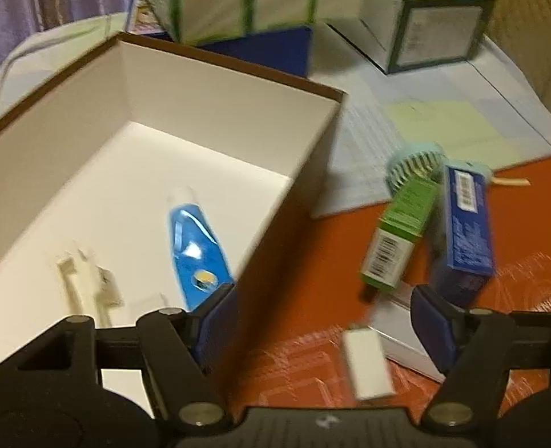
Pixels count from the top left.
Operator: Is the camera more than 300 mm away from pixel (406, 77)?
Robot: Yes.
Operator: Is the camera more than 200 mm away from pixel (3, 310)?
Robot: Yes.
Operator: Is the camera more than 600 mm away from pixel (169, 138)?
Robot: No.
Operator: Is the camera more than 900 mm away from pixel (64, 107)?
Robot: No.
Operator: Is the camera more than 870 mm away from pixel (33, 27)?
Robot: Yes.
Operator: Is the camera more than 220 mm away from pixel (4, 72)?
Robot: Yes.
